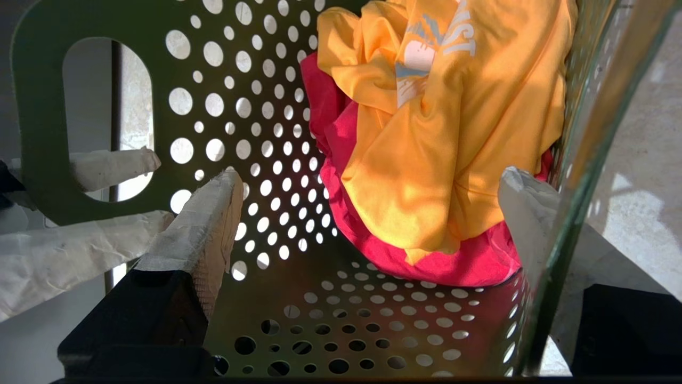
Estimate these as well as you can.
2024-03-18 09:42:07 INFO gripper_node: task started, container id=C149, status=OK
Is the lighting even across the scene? No, bright light falls on some parts while others are in dark shadow.
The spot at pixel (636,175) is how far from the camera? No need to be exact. It's 0.33 m away.
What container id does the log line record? The log line records container id C149.
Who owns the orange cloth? I can't tell from the photo who owns it.
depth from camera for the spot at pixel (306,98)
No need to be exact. Maybe 0.34 m.
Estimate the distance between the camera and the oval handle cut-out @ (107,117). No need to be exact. The depth is 0.85 m.
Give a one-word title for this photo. Laundry
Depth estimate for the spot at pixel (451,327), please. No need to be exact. Approximately 0.30 m.
